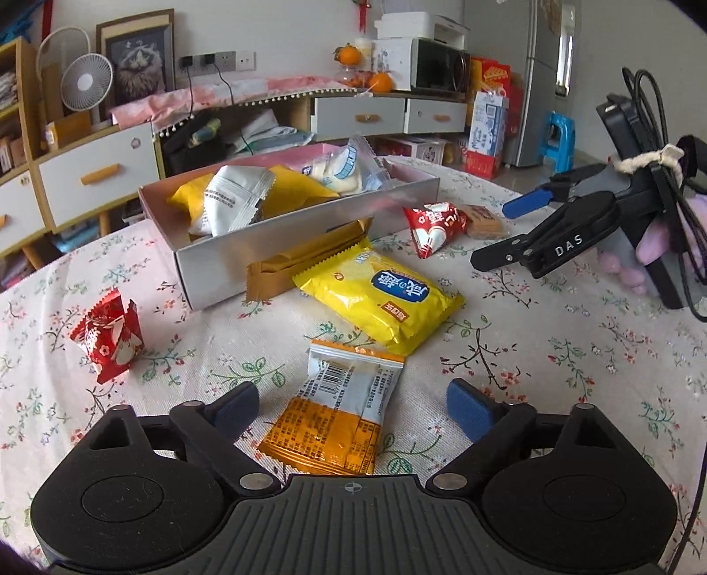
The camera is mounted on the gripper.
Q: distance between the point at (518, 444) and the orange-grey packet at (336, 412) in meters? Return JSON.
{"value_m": 0.086}

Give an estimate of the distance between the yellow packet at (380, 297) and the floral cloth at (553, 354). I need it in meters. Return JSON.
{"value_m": 0.117}

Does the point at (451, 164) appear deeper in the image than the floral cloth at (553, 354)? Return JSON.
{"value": true}

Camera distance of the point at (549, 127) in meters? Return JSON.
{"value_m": 1.911}

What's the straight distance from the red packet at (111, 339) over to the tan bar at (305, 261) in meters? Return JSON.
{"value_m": 0.130}

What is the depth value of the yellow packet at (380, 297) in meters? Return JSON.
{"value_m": 0.185}

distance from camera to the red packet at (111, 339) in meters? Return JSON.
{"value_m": 0.150}

